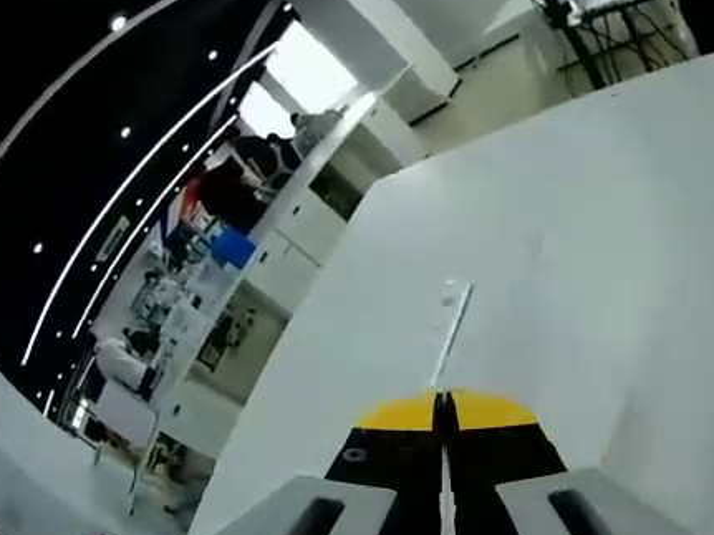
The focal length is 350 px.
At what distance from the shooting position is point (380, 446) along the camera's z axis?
0.267 ft

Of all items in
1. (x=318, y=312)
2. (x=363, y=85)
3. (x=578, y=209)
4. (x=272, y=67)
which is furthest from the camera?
(x=272, y=67)

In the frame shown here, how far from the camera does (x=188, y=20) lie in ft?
9.265

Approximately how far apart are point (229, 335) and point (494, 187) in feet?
13.537

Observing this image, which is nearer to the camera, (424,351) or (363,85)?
(424,351)

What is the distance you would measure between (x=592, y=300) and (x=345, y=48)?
4708 mm

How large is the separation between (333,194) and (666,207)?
3.656 m

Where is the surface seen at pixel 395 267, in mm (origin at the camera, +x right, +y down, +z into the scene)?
(80, 0, 737)

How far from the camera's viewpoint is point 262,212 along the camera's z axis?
144.18 inches

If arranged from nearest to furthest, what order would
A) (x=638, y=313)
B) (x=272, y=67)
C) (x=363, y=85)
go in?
1. (x=638, y=313)
2. (x=363, y=85)
3. (x=272, y=67)

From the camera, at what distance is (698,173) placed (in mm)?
264

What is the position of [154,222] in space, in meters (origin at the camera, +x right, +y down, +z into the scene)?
(-3.657, -0.655, 5.466)

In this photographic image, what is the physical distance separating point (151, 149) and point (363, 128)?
3.692 meters

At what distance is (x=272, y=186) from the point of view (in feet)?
12.582

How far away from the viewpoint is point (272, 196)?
3794 mm

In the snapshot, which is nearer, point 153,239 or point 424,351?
point 424,351

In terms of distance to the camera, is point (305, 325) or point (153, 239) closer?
point (305, 325)

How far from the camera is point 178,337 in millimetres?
1983

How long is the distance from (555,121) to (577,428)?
1.940ft

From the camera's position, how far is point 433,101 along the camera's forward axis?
3.974 metres

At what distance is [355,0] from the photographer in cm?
341.1

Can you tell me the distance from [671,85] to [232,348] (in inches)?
174.94

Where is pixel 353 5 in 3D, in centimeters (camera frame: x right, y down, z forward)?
(-21.7, -312.8, 340.7)
